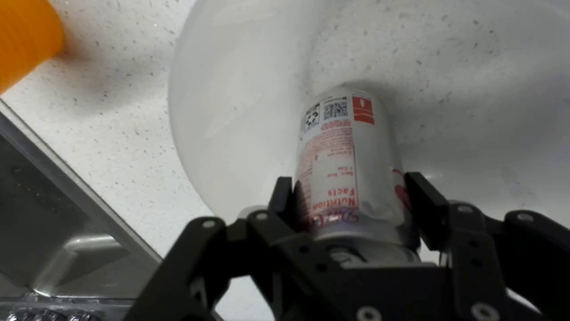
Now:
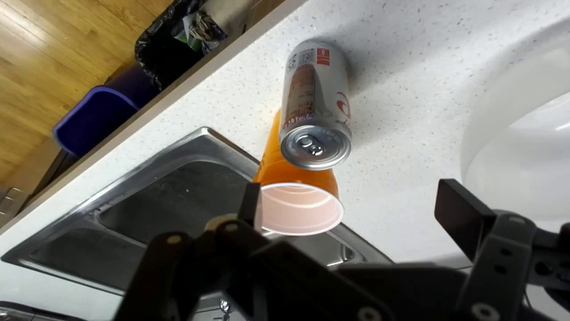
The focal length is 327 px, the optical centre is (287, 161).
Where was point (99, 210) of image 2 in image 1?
out of view
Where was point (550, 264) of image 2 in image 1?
on the gripper
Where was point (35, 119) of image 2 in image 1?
out of view
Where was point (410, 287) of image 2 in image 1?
on the gripper
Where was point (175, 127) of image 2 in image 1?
out of view
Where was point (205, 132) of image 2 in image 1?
out of view
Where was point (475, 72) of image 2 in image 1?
out of view
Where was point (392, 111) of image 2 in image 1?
[182, 19]
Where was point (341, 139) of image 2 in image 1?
moved
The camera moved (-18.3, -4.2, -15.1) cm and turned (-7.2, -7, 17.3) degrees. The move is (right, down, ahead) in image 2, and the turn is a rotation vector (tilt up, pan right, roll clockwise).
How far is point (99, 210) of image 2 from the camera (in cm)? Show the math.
Match in image 1: out of view, so can't triangulate
Depth ≈ 60.6 cm
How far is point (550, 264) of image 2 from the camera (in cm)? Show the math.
Match in image 1: it moves with the camera, so can't triangulate
Depth ≈ 11.2 cm
